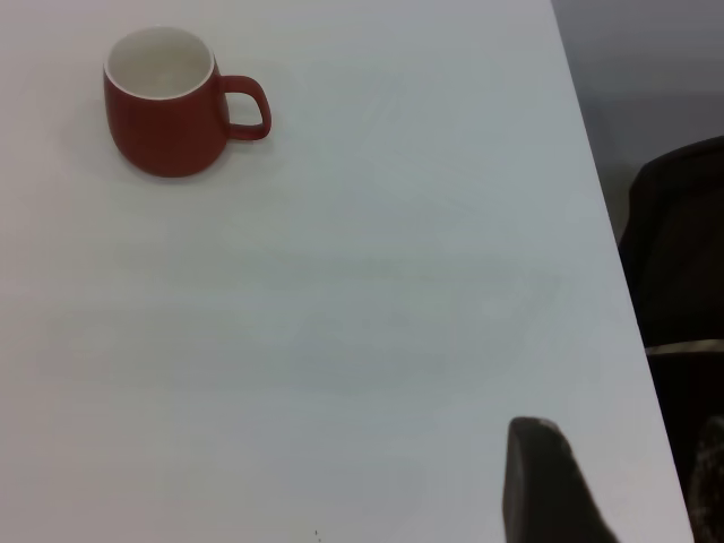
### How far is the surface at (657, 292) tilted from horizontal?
roughly 61 deg

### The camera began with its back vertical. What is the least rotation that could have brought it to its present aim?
roughly 58 deg

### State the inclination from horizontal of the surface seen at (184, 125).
roughly 89 deg

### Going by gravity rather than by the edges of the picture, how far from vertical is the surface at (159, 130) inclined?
roughly 2 deg

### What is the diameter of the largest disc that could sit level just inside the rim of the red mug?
roughly 3.3 in

